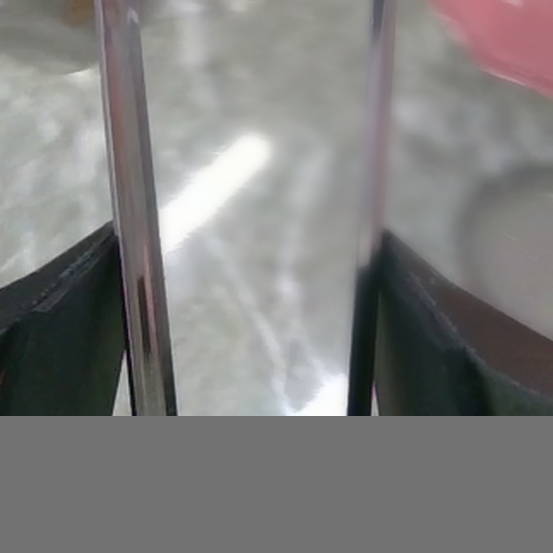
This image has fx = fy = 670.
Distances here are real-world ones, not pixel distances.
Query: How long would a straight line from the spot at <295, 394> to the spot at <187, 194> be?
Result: ~0.149 m
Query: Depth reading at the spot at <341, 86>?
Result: ~0.429 m
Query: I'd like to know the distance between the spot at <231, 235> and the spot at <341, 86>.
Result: ~0.120 m
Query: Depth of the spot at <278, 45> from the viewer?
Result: ~0.430 m
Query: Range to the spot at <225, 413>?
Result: ~0.452 m
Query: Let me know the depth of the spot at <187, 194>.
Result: ~0.442 m
